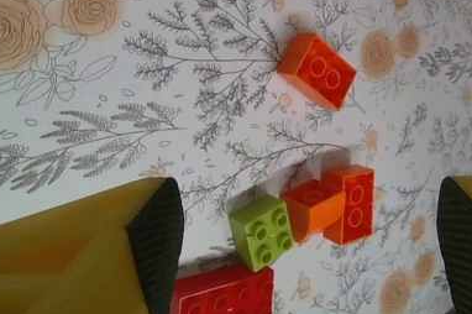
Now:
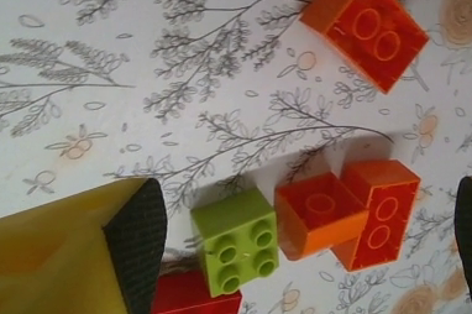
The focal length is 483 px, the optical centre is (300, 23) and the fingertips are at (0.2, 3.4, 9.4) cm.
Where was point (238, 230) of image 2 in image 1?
[265, 217]
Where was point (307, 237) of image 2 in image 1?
[309, 215]
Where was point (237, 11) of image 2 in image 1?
[239, 72]
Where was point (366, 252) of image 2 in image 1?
[349, 230]
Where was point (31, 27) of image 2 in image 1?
[128, 96]
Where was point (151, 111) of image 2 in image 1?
[197, 144]
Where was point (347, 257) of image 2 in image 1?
[338, 234]
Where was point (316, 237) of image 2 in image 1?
[315, 215]
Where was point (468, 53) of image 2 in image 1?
[385, 84]
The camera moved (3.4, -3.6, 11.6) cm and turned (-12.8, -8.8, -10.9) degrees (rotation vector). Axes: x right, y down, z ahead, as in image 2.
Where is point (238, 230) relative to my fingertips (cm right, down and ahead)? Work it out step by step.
In image 1: (265, 217)
Lens distortion: small
With the camera's turn undone = (265, 217) rotated by (12.8, 8.8, 10.9) degrees = (315, 98)
Disparity in y = 98 - 230 = -132 px
Pixels from centre = 98 - 23 = 75 px
Depth = (focal length × move down - pixels from centre × move ahead) / disparity = (483 × (-3.6) - 75 × 11.6) / (-132) = (-1738.8 - 870) / (-132) = -2608.8 / (-132) = 19.8 cm
Right of the camera = (x - centre x) × depth / focal length = (238 - 300) × 19.8 / 483 = -2.5 cm
Down from the camera = (y - centre y) × depth / focal length = (230 - 23) × 19.8 / 483 = 8.5 cm
Offset = (right, down, depth) - fingertips = (-2.5, 8.5, 19.8) - (0.2, 3.4, 9.4) = (-2.7, 5.1, 10.4) cm
Between the fingers? no
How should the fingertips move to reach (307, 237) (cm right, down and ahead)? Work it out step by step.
In image 1: (309, 215)
Lens distortion: small
With the camera's turn undone = (309, 215) rotated by (12.8, 8.8, 10.9) degrees = (356, 105)
Disparity in y = 105 - 237 = -132 px
Pixels from centre = 105 - 23 = 82 px
Depth = (focal length × move down - pixels from centre × move ahead) / disparity = (483 × (-3.6) - 82 × 11.6) / (-132) = (-1738.8 - 951.2) / (-132) = -2690 / (-132) = 20.4 cm
Right of the camera = (x - centre x) × depth / focal length = (307 - 300) × 20.4 / 483 = 0.3 cm
Down from the camera = (y - centre y) × depth / focal length = (237 - 23) × 20.4 / 483 = 9.0 cm
Offset = (right, down, depth) - fingertips = (0.3, 9.0, 20.4) - (0.2, 3.4, 9.4) = (0.1, 5.6, 11.0) cm
Between the fingers? no
